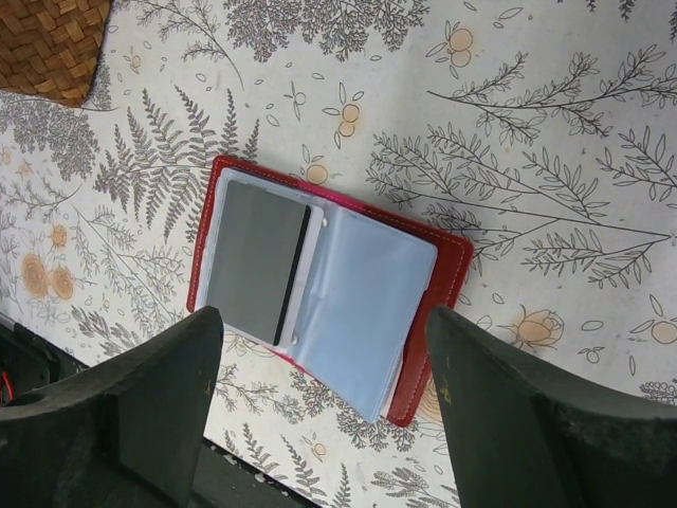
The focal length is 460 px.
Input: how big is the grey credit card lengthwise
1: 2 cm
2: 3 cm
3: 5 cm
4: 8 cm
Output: 4
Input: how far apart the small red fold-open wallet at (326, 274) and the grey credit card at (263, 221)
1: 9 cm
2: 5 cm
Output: 2
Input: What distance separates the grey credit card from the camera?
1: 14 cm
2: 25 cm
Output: 2
